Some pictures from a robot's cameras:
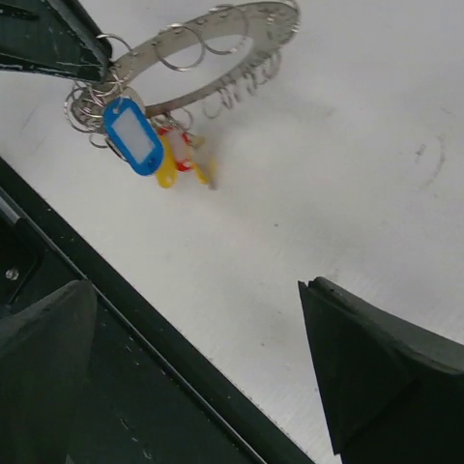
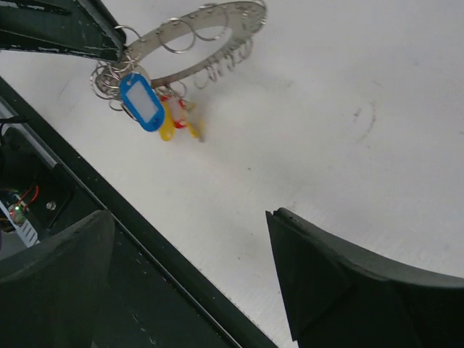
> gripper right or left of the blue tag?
right
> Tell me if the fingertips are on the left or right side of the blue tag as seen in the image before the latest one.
right
